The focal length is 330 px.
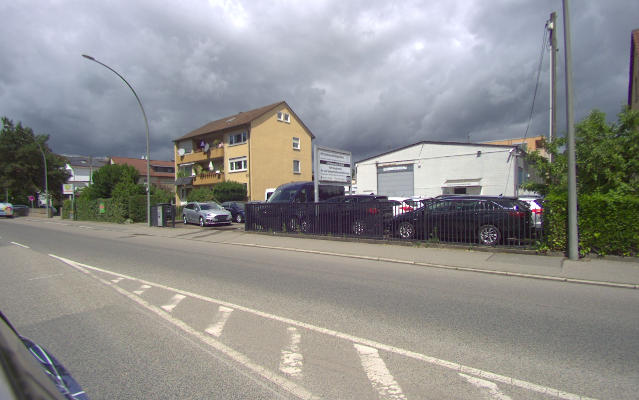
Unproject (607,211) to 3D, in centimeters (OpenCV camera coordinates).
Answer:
(671, 29, 759)

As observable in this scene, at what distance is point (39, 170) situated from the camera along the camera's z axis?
45872 mm

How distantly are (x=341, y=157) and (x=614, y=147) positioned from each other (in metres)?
9.48

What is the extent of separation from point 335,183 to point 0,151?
49.7 meters

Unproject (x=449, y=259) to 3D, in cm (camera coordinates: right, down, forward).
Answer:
(342, 149, 841)

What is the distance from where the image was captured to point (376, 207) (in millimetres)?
11388

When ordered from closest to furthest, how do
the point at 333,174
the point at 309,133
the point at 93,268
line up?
the point at 93,268
the point at 333,174
the point at 309,133

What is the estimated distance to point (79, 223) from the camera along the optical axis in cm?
2827

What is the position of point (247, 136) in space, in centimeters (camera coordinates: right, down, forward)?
(-693, -625, 3403)

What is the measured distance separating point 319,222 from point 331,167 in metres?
2.72

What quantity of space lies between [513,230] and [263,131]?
29.0 m

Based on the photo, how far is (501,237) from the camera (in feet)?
29.7

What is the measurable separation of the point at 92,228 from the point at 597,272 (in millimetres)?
27633

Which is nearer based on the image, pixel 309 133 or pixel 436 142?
pixel 436 142

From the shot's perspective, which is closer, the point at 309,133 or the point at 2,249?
the point at 2,249

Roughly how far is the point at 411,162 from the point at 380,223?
73.5 feet

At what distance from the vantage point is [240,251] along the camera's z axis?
35.2 feet

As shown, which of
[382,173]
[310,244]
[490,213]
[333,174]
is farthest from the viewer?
[382,173]

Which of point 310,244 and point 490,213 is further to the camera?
point 310,244

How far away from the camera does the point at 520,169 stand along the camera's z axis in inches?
1109

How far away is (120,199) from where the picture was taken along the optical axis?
24642mm

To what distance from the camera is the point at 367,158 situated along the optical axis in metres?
34.9

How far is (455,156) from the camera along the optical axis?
29.5m
